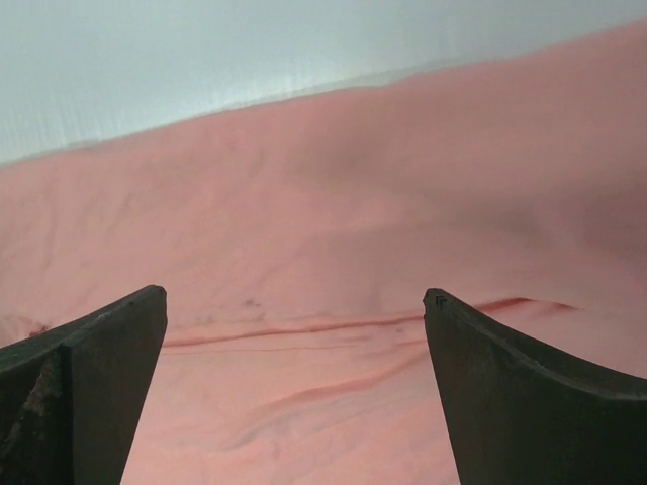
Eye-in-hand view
between the surface at (459, 74) and the surface at (406, 331) which is further from camera -> surface at (406, 331)
The surface at (164, 398) nearer to the lens than the surface at (187, 218)? -> no
What's the camera's distance to the surface at (257, 275)? Use millimeters. Number only. -> 233
Do you think the surface at (148, 318) or the surface at (171, 104) is closer to the camera? -> surface at (148, 318)
Please compute the straight-line distance between the surface at (406, 331) and the surface at (187, 218). Use millimeters. Number only. -> 130
Please determine how far apart the surface at (459, 74) and the surface at (164, 398) are. Use millimeters. Number only. -> 251
